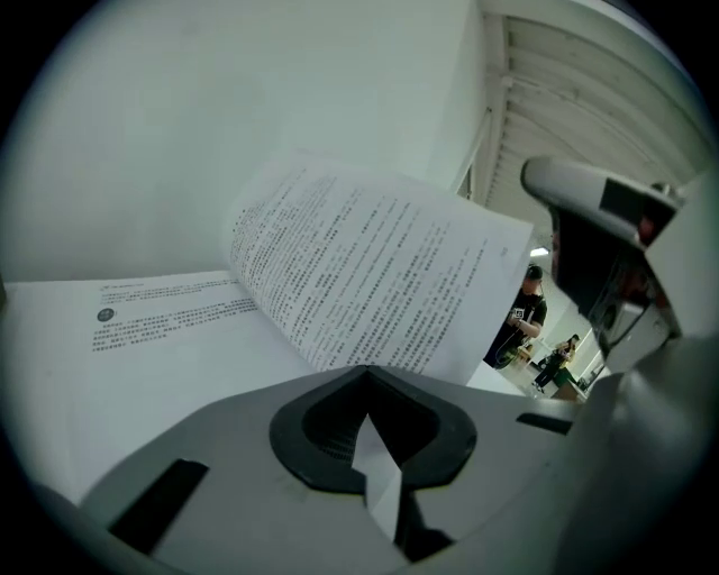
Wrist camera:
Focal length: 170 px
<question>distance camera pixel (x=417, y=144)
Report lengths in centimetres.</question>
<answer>55.2</answer>
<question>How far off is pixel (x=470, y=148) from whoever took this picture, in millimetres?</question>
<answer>1066</answer>
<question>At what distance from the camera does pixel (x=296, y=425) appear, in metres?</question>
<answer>0.048</answer>
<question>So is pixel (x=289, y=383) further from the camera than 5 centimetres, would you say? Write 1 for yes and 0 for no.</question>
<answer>1</answer>
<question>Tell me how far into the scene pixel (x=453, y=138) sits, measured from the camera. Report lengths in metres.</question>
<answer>0.746</answer>
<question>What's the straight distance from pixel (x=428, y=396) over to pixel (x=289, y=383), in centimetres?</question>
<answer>6.9</answer>
